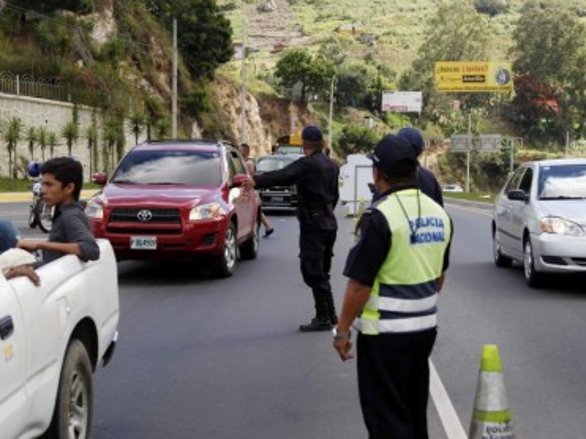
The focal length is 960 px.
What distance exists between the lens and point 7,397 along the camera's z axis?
3.70 m

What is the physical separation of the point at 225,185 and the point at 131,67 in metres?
46.6

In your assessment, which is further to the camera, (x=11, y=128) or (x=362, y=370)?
(x=11, y=128)

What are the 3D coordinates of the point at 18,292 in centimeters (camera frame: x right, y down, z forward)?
(-116, 31, 401)

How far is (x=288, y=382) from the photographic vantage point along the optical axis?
6.96 m

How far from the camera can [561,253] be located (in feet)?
36.7

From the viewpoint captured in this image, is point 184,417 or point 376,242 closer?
point 376,242

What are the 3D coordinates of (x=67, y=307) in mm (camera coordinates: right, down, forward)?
(-1096, 426, 4631)

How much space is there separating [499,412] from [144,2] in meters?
62.0

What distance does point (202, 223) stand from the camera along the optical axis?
12320 millimetres

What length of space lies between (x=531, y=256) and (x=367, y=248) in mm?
8136

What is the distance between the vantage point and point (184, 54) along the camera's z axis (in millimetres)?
65878

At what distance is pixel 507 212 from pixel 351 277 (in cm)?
982

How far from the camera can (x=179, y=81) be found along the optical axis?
207 ft

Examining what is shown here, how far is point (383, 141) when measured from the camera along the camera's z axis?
4.34m

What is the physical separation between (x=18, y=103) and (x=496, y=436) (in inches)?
1681

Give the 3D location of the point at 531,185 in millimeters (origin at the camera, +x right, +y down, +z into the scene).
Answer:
(3193, -454, 12831)

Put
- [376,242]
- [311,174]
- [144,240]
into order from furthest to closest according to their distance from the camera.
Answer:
1. [144,240]
2. [311,174]
3. [376,242]

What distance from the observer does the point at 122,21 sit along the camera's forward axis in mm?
59484

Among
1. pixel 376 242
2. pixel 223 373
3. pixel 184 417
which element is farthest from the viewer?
pixel 223 373

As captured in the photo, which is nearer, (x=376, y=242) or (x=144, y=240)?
(x=376, y=242)

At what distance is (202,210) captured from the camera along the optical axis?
12.4 m

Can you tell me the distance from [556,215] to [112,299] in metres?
7.17
